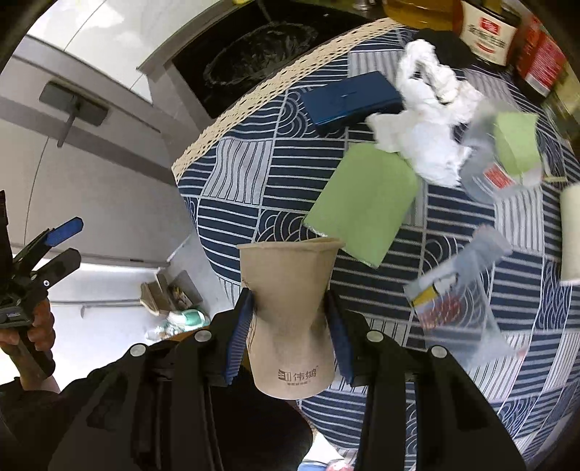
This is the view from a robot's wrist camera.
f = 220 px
Looking at this photo, what's the depth of the point at <190, 277>? (in inches) Round it. Tell me briefly. The depth at the point at <190, 277> is 50 inches.
Camera-to-point at <193, 194> range? (in inches) Round it. Answer in a sentence. The point at <193, 194> appears at a camera distance of 9 inches.
How much extra distance from the camera does the point at <170, 241> have compared with the point at <321, 194>? (in inches) Round it. Answer in a sentence. From the camera, the point at <170, 241> is more distant than the point at <321, 194> by 42 inches.
Would you say the point at <311, 282> sits under 2 inches away from the camera? Reply YES or NO. NO
What depth would a depth sensor at the camera report for the point at <157, 191>? (in inches) Round it. Answer in a sentence. The camera sees the point at <157, 191> at a depth of 35 inches.
